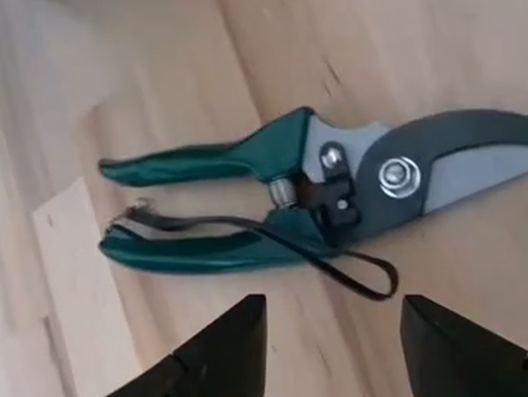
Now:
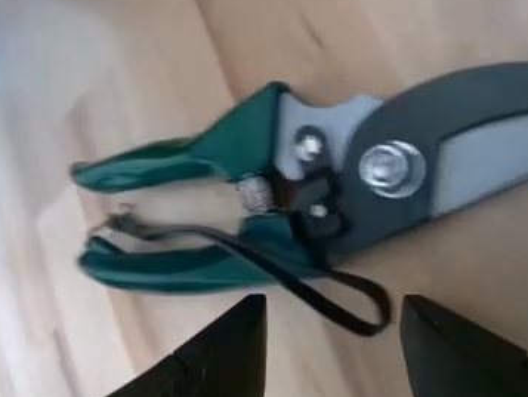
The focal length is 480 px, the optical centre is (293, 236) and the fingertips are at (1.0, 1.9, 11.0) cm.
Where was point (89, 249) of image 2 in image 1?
[109, 235]
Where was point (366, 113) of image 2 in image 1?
[379, 135]
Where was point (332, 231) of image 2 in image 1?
[350, 220]
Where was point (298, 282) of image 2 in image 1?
[318, 260]
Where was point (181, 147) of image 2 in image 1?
[220, 151]
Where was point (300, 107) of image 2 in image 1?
[325, 127]
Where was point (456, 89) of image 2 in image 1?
[447, 124]
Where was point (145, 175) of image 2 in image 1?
[183, 172]
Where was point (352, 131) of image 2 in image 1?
[367, 147]
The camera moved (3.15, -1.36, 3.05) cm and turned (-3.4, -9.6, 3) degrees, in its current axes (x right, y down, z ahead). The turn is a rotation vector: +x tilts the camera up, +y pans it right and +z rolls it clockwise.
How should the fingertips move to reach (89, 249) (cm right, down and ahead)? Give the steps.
In image 1: (109, 235)
Lens distortion: small
Corrected for the turn = (109, 235) rotated by (3.4, 9.6, -3) degrees = (196, 214)
Parallax in x = 196 - 89 = 107 px
Pixels from centre = 196 - 293 = -97 px
Depth = (focal length * move right - pixels from centre * move ahead) / parallax = (480 * 3.15 - (-97) * 3.05) / 107 = (1512 - (-295.85)) / 107 = 1807.85 / 107 = 16.9 cm
Right of the camera = (x - centre x) * depth / focal length = (89 - 293) * 16.9 / 480 = -7.2 cm
Down from the camera = (y - centre y) * depth / focal length = (249 - 236) * 16.9 / 480 = 0.5 cm
Offset = (right, down, depth) - fingertips = (-7.2, 0.5, 16.9) - (1.0, 1.9, 11.0) = (-8.2, -1.4, 5.9) cm
Would the fingertips close on that exact spot? no
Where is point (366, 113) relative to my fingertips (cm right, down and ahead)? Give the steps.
In image 1: (379, 135)
Lens distortion: small
Corrected for the turn = (379, 135) rotated by (3.4, 9.6, -3) degrees = (461, 93)
Parallax in x = 461 - 366 = 95 px
Pixels from centre = 461 - 293 = 168 px
Depth = (focal length * move right - pixels from centre * move ahead) / parallax = (480 * 3.15 - 168 * 3.05) / 95 = (1512 - 512.4) / 95 = 999.6 / 95 = 10.5 cm
Right of the camera = (x - centre x) * depth / focal length = (366 - 293) * 10.5 / 480 = 1.6 cm
Down from the camera = (y - centre y) * depth / focal length = (113 - 236) * 10.5 / 480 = -2.7 cm
Offset = (right, down, depth) - fingertips = (1.6, -2.7, 10.5) - (1.0, 1.9, 11.0) = (0.6, -4.6, -0.5) cm
Would the fingertips close on that exact spot? no
